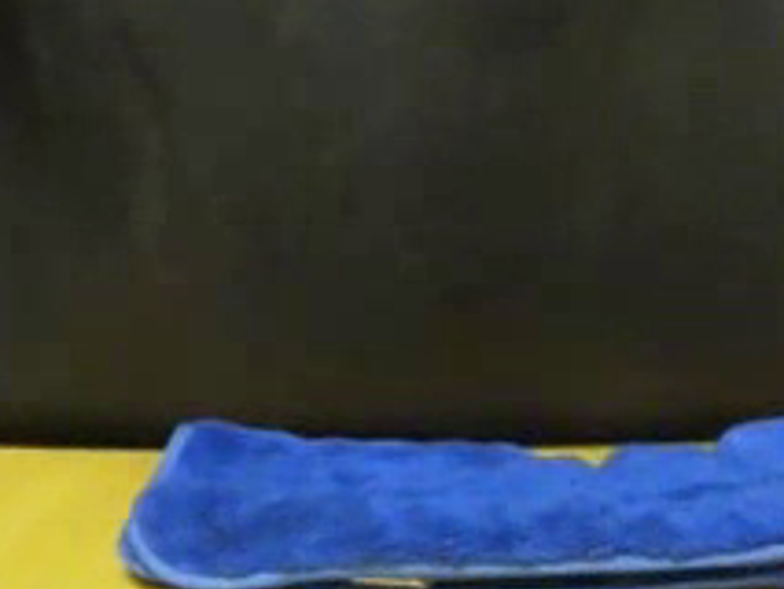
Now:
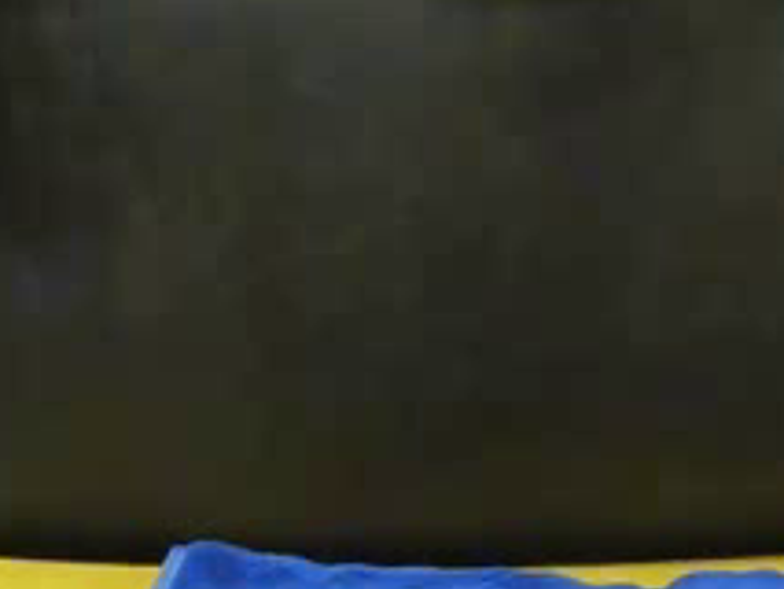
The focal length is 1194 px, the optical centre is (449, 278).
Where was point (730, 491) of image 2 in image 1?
[670, 382]
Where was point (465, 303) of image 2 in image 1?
[433, 215]
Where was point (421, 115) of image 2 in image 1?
[393, 51]
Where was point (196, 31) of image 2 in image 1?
out of view
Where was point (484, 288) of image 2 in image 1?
[449, 202]
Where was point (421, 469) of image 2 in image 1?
[397, 361]
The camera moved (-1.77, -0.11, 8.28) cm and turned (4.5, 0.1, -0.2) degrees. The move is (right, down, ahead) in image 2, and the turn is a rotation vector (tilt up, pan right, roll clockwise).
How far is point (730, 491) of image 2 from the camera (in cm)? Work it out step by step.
Match in image 1: (670, 382)
Lens distortion: too large to triangulate
Depth ≈ 59.2 cm
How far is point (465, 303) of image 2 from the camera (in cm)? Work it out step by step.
Match in image 1: (433, 215)
Lens distortion: too large to triangulate
Depth ≈ 57.4 cm
